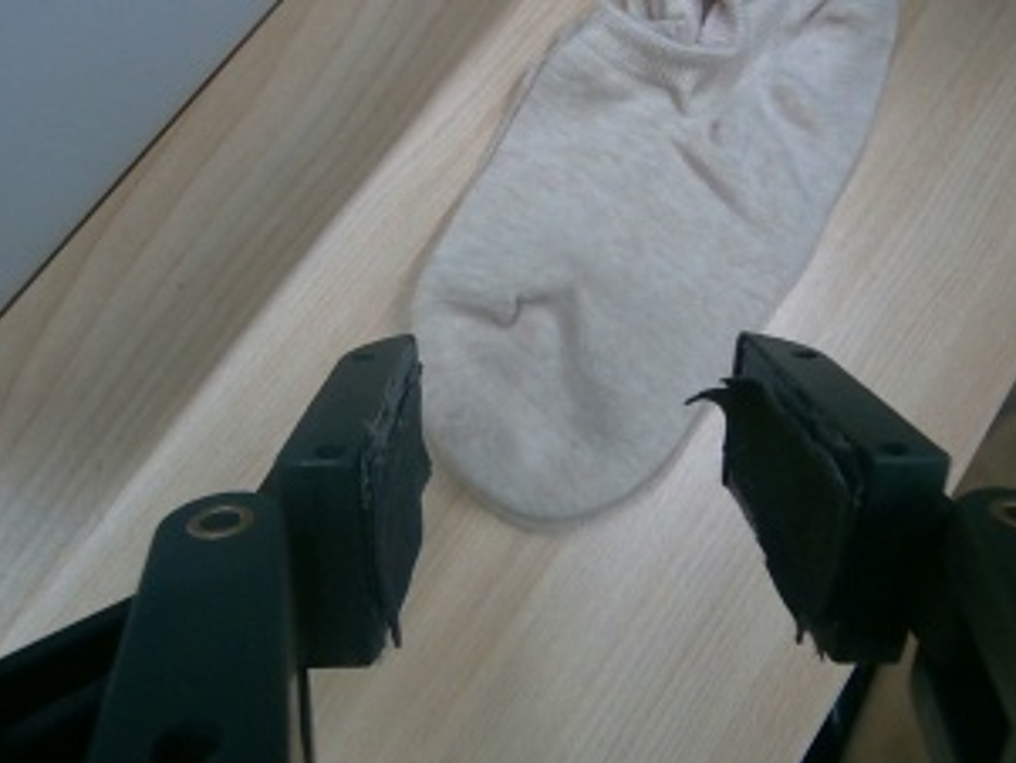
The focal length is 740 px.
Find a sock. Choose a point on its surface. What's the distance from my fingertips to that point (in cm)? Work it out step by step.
Where the fingertips would meet: at (588, 418), depth ≈ 11.2 cm
Sock: at (626, 244), depth ≈ 19.2 cm
Forward = object depth − fingertip depth = 19.2 − 11.2 = 8.0 cm
Right of the fingertips ≈ 1.7 cm
Down from the fingertips ≈ -4.4 cm
Total distance = √(forward² + right² + down²) = √(8.0² + 1.7² + (-4.4)²) = 9.3 cm
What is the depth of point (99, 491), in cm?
16.5
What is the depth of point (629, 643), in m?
0.181
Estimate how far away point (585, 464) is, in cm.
18.4
